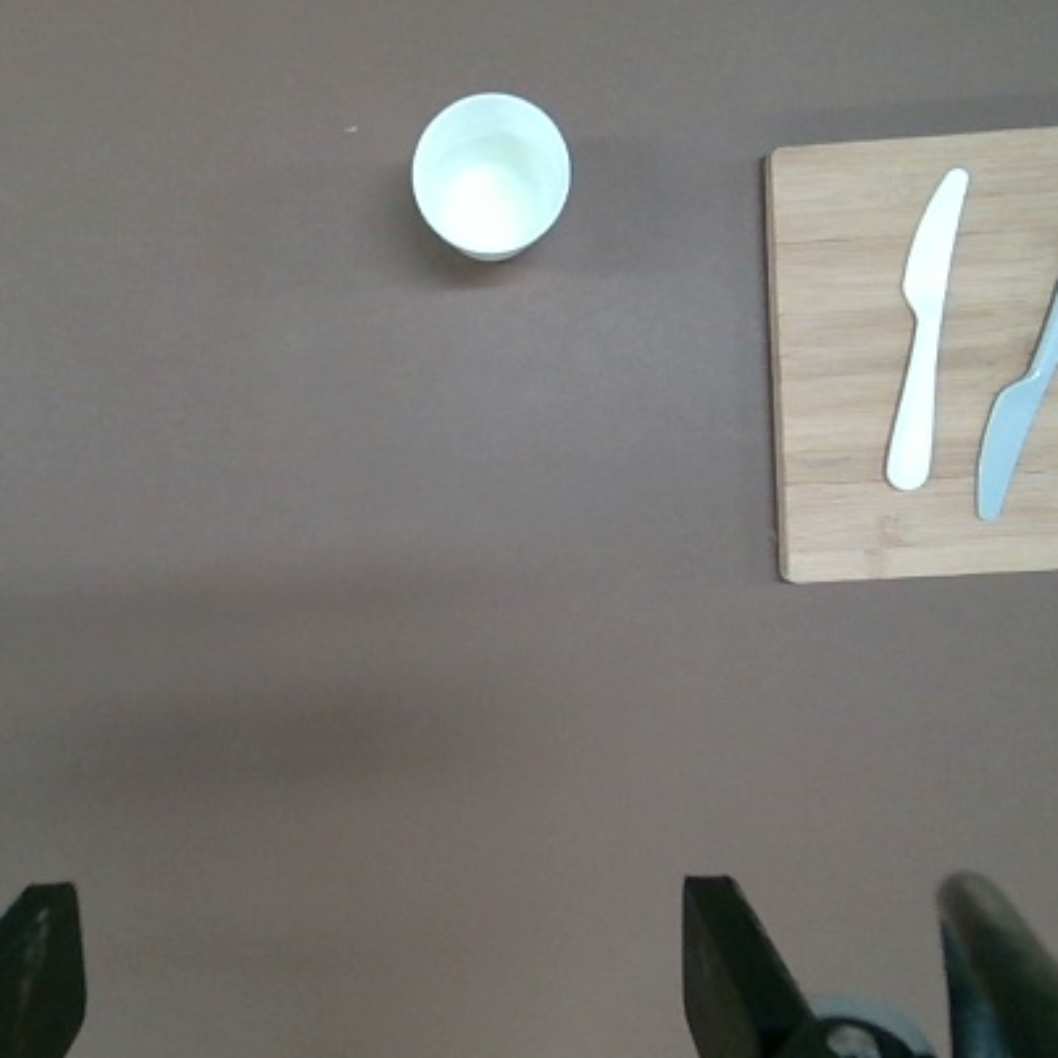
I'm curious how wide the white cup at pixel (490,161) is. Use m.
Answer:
0.078m
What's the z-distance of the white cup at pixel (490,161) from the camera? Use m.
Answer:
0.526m
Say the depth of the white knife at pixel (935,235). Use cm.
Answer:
55.0cm
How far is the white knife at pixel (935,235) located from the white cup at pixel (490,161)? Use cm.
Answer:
24.6cm
